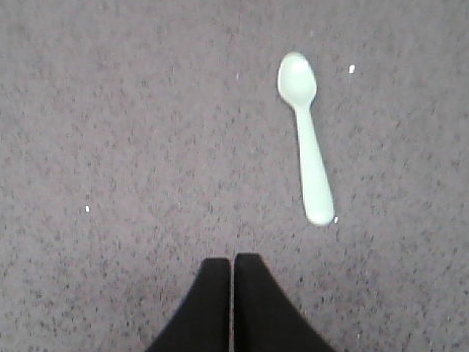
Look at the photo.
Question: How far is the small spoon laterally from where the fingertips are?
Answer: Right: 6.3 cm

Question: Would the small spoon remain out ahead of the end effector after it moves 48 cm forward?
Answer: No

